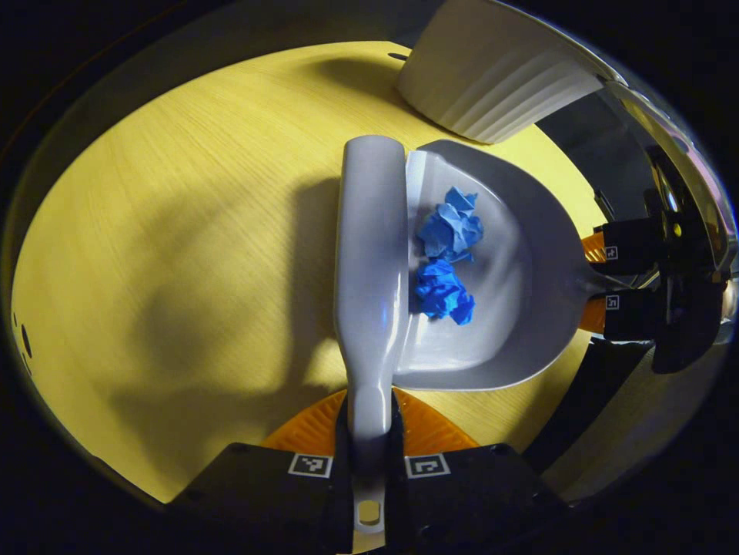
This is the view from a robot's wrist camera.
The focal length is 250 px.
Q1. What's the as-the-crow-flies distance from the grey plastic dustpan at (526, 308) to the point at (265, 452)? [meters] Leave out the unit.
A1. 0.220

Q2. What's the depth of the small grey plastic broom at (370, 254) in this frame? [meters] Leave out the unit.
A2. 0.113

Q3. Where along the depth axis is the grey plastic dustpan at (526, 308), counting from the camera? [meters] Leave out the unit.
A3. 0.186

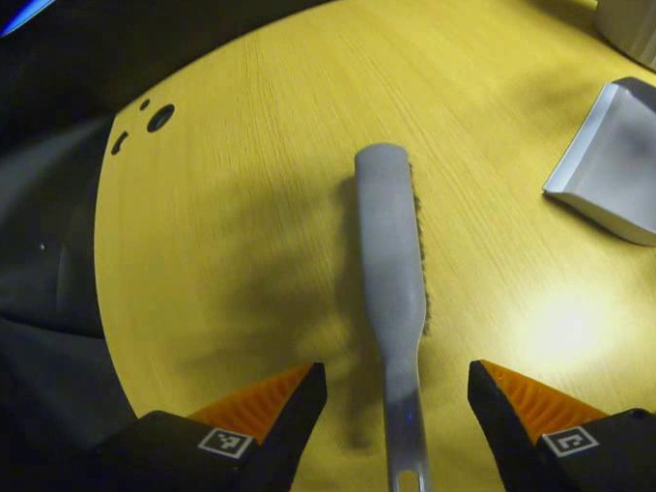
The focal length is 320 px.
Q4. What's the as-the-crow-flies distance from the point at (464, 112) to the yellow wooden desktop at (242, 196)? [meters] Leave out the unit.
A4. 0.203

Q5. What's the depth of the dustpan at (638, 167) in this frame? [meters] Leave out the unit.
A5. 0.157

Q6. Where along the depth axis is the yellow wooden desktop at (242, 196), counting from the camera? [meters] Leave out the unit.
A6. 0.254

